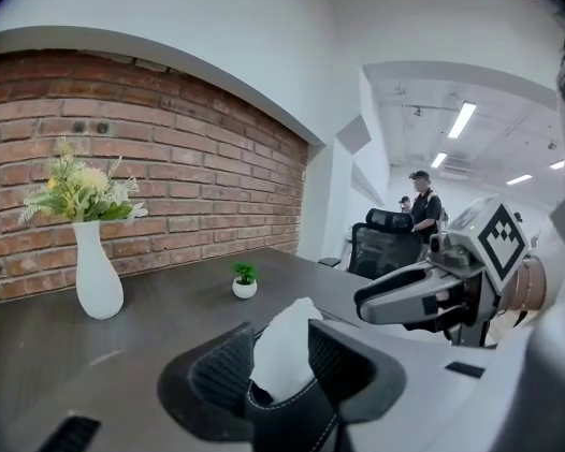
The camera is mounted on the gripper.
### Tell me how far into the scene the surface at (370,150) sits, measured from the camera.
Roughly 2007 mm.

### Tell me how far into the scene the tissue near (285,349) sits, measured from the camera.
Roughly 128 mm.

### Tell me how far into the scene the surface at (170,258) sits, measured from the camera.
Roughly 489 mm.

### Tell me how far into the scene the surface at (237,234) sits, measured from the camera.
Roughly 722 mm.

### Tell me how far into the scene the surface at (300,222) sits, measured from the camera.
Roughly 1142 mm.

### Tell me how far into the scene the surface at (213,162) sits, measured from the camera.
Roughly 579 mm.

